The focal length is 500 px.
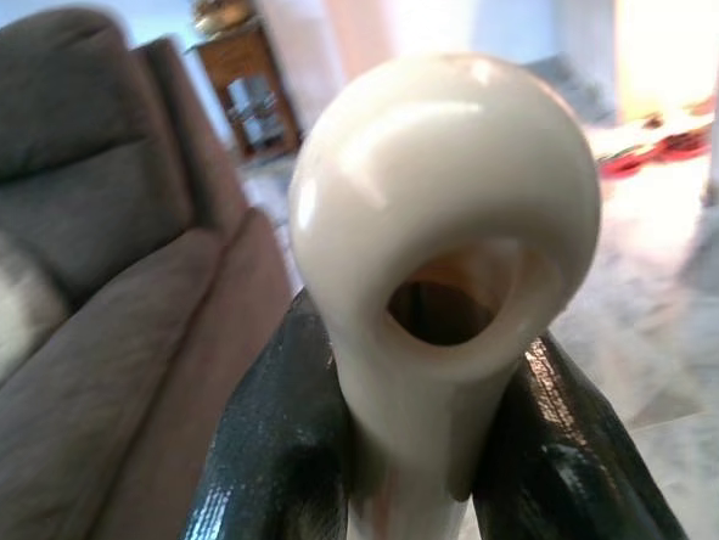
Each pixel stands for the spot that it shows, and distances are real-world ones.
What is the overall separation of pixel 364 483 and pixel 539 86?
5.8cm

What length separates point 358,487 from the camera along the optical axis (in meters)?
0.073

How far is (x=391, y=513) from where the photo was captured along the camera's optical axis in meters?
0.074

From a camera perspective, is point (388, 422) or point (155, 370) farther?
point (155, 370)

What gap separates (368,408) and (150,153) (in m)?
0.897

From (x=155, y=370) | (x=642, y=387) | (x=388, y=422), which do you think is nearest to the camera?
(x=388, y=422)

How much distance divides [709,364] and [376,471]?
3.740 ft

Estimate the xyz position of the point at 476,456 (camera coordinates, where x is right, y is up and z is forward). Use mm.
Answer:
(16, -26, 68)

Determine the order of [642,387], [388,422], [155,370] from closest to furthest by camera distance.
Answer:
[388,422]
[155,370]
[642,387]

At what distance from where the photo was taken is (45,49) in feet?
2.530

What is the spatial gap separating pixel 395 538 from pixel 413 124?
0.211 ft

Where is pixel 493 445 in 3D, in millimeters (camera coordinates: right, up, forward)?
(18, -24, 67)

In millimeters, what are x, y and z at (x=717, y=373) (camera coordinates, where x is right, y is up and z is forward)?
(687, -200, 938)

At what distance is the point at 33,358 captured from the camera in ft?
2.526

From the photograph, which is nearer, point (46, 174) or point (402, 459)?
point (402, 459)

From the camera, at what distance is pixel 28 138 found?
0.796 m

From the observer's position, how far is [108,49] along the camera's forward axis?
2.621ft

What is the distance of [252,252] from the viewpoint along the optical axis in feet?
3.246

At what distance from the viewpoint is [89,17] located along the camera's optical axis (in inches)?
31.45

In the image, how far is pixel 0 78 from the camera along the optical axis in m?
0.765

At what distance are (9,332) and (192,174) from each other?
15.36 inches

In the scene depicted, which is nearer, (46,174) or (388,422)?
(388,422)

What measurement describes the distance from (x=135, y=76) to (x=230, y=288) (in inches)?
15.61
